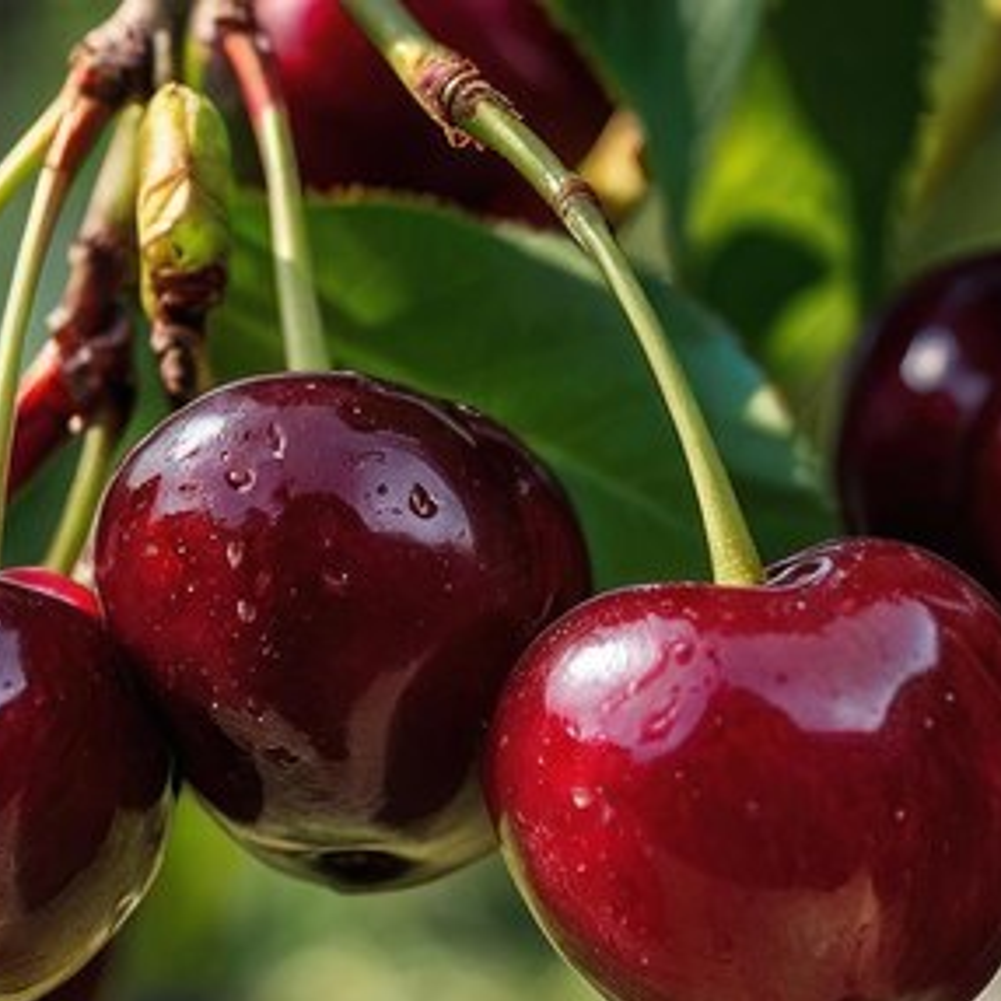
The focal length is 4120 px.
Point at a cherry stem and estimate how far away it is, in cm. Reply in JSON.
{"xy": [12, 337], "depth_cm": 19.6}
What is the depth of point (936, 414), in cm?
22.8
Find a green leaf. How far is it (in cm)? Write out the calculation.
Position in the image: (537, 369)
Edges: (243, 215), (824, 516)
Size in pixels = √((824 − 243)² + (516 − 215)²) = 654 px
Physical size ≈ 3.5 cm
Depth = focal length × physical size / size in pixels = 4120 × 3.5 / 654 = 22.0 cm
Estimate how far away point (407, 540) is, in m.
0.186
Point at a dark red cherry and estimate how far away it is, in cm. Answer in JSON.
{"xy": [782, 799], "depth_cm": 17.7}
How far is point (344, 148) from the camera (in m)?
0.233
